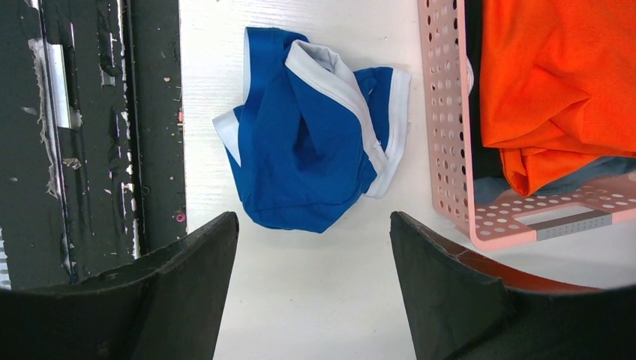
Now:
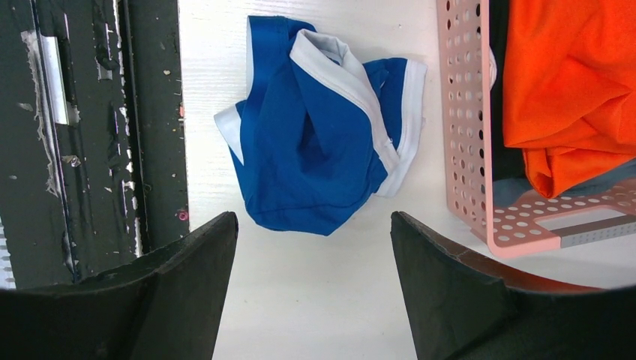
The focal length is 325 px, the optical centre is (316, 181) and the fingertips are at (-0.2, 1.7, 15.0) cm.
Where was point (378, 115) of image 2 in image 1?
[367, 119]
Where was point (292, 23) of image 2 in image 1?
[286, 34]
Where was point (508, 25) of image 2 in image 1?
[482, 38]
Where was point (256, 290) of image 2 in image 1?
[251, 290]
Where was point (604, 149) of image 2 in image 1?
[572, 149]
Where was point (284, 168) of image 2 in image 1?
[280, 168]
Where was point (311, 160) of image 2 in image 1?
[306, 160]
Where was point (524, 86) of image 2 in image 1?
[498, 91]
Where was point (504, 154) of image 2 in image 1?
[482, 154]
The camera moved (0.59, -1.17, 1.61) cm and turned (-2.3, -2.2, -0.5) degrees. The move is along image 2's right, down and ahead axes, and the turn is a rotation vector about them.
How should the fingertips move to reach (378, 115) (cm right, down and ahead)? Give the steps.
Match in image 1: (367, 119)
Lens distortion: small
Without the rotation = (367, 119) rotated by (2.3, 2.2, 0.5) degrees = (381, 105)
Parallax in y = 105 - 115 = -10 px
Pixels from centre = 105 - 181 = -76 px
Depth = (focal length * move down - pixels from centre * move ahead) / parallax = (325 * (-1.17) - (-76) * 1.61) / (-10) = (-380.25 - (-122.36)) / (-10) = -257.89 / (-10) = 25.8 cm
Right of the camera = (x - centre x) * depth / focal length = (378 - 316) * 25.8 / 325 = 4.9 cm
Down from the camera = (y - centre y) * depth / focal length = (115 - 181) * 25.8 / 325 = -5.2 cm
From the fingertips = (right, down, depth) - fingertips = (4.9, -5.2, 25.8) - (-0.2, 1.7, 15.0) = (5.1, -6.9, 10.8) cm
If I closed now, would that point be between the fingertips? no
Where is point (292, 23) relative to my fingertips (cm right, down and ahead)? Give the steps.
Match in image 1: (286, 34)
Lens distortion: small
Without the rotation = (286, 34) rotated by (2.3, 2.2, 0.5) degrees = (299, 18)
Parallax in x = 299 - 292 = 7 px, too small to triangulate
Estimated depth: about 26.4 cm
Right of the camera = (x - centre x) * depth / focal length = (292 - 316) * 26.4 / 325 = -1.9 cm
Down from the camera = (y - centre y) * depth / focal length = (23 - 181) * 26.4 / 325 = -12.8 cm
From the fingertips = (right, down, depth) - fingertips = (-1.9, -12.8, 26.4) - (-0.2, 1.7, 15.0) = (-1.7, -14.5, 11.4) cm
If I closed now, would that point be between the fingertips? no
